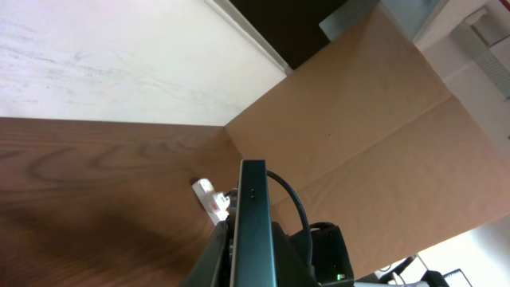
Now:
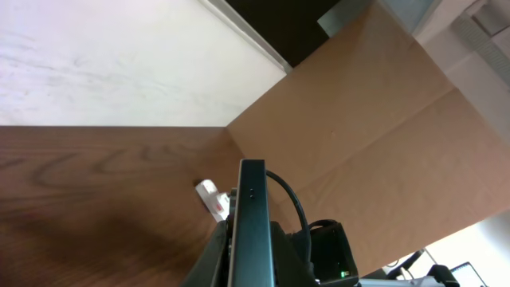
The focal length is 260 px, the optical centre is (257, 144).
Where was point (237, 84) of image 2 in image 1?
[238, 84]
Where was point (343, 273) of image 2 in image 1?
[339, 276]
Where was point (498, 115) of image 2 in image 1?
[494, 124]
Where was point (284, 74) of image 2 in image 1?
[284, 76]
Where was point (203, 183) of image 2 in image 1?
[200, 182]
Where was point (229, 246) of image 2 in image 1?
on the gripper
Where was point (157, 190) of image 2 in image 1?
[154, 188]
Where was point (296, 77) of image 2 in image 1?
[296, 79]
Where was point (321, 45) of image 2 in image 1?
[322, 48]
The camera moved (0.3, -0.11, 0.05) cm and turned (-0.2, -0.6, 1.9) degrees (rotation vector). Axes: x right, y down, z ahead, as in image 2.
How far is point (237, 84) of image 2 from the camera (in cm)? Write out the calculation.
In image 1: (238, 84)
Lens distortion: small
Corrected for the turn = (238, 84) rotated by (0.2, 0.6, -1.9) degrees = (239, 84)
Shift in x = 239 - 237 = 2 px, too small to triangulate
Depth by eye ≈ 86.5 cm
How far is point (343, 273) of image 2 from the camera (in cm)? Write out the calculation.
In image 1: (339, 276)
Lens distortion: small
Corrected for the turn = (339, 276) rotated by (0.2, 0.6, -1.9) degrees = (346, 272)
Shift in x = 346 - 343 = 3 px, too small to triangulate
Depth by eye ≈ 25.3 cm
